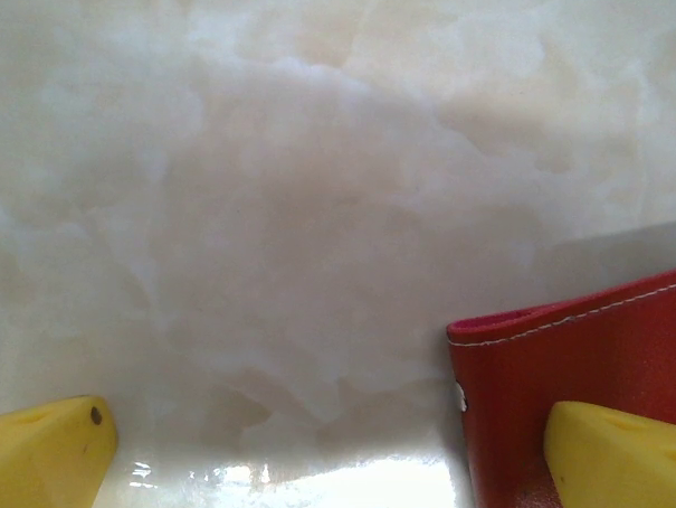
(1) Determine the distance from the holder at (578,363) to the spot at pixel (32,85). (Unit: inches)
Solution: 5.0 inches
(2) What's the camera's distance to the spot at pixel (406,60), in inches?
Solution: 3.8 inches
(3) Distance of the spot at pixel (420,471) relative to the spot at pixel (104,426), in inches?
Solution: 2.9 inches
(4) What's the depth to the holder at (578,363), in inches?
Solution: 3.8 inches
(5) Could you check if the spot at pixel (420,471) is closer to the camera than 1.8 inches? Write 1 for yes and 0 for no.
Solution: 0
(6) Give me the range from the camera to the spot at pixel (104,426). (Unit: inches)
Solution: 3.6 inches
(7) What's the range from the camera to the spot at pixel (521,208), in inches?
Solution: 4.1 inches
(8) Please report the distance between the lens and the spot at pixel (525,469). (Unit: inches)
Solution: 3.8 inches
